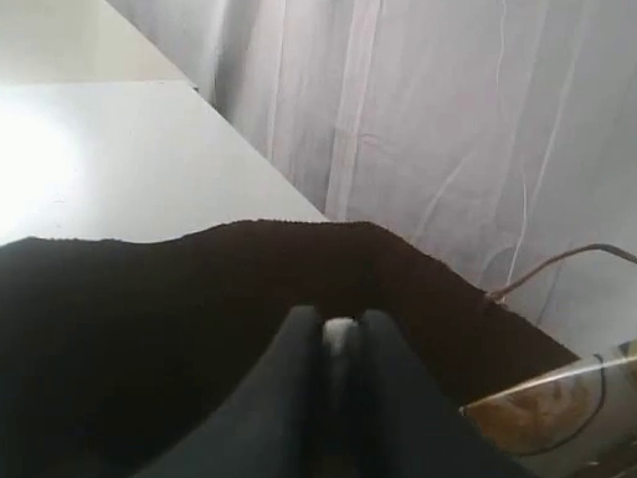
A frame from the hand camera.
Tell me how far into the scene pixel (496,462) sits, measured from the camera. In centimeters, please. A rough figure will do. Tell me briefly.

Pixel (496,462) appears at a camera distance of 7 cm.

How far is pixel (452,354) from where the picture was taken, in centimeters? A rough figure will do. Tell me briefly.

The camera sees pixel (452,354) at a depth of 26 cm.

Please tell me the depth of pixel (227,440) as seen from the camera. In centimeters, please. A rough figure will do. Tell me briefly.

Pixel (227,440) has a depth from the camera of 7 cm.

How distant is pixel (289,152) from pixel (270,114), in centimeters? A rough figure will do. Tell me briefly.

In the real scene, pixel (270,114) and pixel (289,152) are separated by 10 cm, point to point.

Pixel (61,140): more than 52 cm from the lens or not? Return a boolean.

true

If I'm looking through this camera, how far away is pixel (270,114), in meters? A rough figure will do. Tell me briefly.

From the viewpoint of this photo, pixel (270,114) is 1.14 m away.

